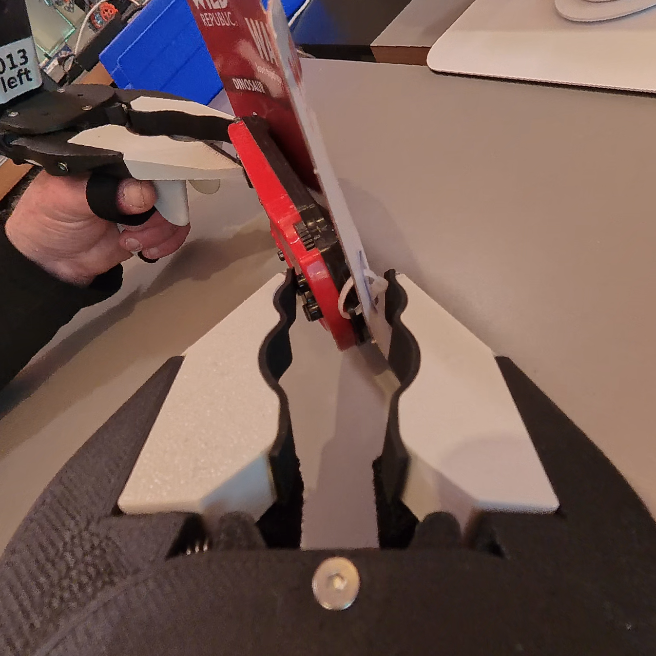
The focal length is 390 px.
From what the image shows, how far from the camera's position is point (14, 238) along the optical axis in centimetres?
30.0

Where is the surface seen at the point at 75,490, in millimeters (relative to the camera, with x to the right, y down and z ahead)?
(-41, 26, 67)

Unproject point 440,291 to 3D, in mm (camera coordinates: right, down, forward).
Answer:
(57, -19, 192)

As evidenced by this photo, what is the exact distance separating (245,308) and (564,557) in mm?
87

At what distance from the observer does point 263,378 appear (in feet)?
0.286

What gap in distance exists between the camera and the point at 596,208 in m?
0.167

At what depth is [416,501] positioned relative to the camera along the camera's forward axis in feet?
0.243

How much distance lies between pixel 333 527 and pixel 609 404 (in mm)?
117

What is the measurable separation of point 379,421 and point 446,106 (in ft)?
0.707

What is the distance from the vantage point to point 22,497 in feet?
1.044

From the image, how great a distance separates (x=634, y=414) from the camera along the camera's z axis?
0.421 ft

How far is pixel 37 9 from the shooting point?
14.239 feet

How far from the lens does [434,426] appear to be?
0.248 feet

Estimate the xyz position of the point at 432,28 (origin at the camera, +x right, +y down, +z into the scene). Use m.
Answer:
(0.088, -0.251, 0.313)

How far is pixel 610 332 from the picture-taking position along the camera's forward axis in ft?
0.467
